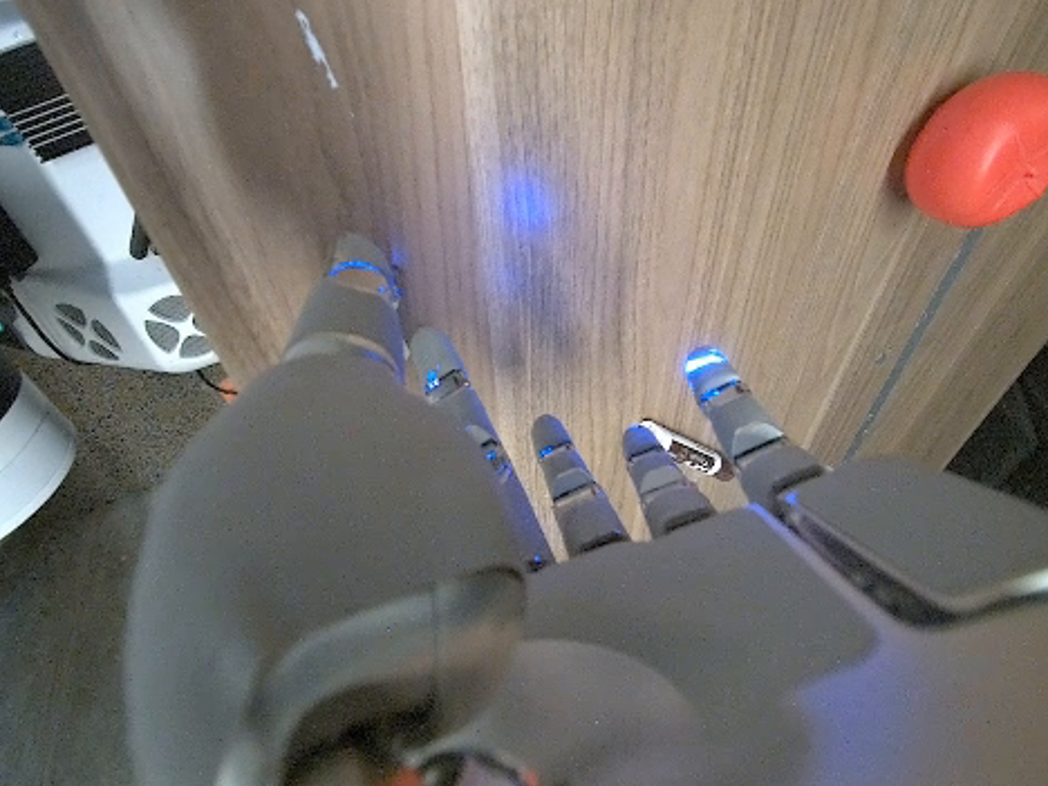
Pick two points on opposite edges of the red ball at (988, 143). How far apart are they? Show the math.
Actual span ≈ 6.4 cm
Edge pixels: (944, 98), (1040, 195)
Span in pixels = √((1040 − 944)² + (195 − 98)²) = 136 px
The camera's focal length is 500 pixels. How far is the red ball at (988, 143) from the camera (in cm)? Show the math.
Distance from the camera = focal length × actual span ÷ span in pixels = 500 × 6.4 ÷ 136 = 23.5 cm
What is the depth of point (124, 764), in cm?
85.0
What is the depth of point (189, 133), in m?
0.144
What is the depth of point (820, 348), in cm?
35.8
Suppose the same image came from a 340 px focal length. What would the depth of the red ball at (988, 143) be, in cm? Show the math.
Distance from the camera = focal length × actual span ÷ span in pixels = 340 × 6.4 ÷ 136 = 16.0 cm
